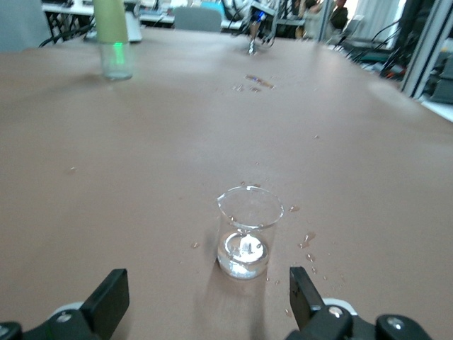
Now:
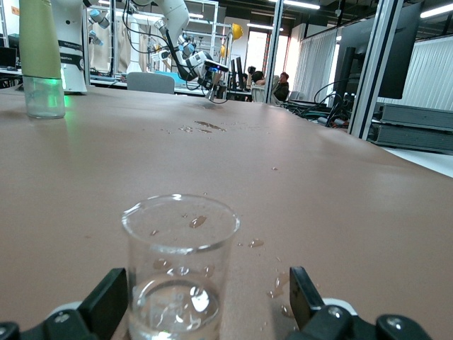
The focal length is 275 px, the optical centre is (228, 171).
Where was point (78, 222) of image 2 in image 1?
[170, 187]
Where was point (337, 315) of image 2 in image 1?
on the gripper
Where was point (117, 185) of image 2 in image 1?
[190, 154]
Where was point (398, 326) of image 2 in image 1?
on the gripper
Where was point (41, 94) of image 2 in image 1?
[112, 56]
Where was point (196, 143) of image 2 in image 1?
[247, 106]
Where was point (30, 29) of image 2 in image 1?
out of view
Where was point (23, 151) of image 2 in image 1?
[114, 120]
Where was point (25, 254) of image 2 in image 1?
[146, 209]
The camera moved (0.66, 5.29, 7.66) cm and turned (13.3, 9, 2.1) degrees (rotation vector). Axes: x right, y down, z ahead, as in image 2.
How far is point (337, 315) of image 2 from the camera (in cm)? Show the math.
Same point in image 1: it moves with the camera, so can't triangulate
Depth by eye ≈ 10.1 cm
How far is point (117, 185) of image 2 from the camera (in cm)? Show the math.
Same point in image 1: (190, 154)
Lens distortion: small
Corrected for the turn = (190, 154) rotated by (-13.3, -9, -2.1) degrees = (144, 221)
Disparity in y = 221 - 185 = 36 px
Pixels from centre = 221 - 171 = 50 px
Depth = (focal length · move down - pixels from centre · move ahead) / disparity = (275 · 5.29 - 50 · 7.66) / 36 = (1454.75 - 383) / 36 = 1071.75 / 36 = 29.8 cm
